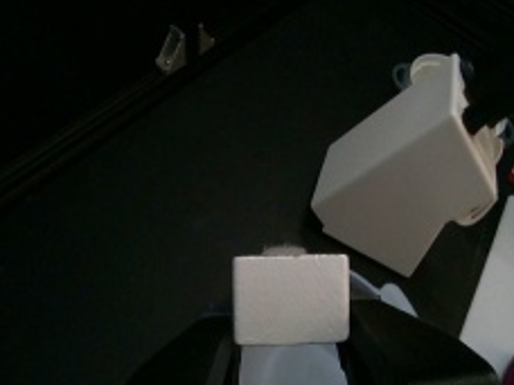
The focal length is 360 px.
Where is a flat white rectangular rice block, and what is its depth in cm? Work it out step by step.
Pixel: (289, 302)
Opposite edges: (233, 300), (348, 300)
Size in the image = 348 - 233 = 115 px
True size ≈ 3.4 cm
Distance = focal length · true size / size in the image = 360 · 3.4 / 115 = 10.6 cm
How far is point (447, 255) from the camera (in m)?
0.398
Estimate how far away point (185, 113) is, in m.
0.429
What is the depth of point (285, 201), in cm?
39.4
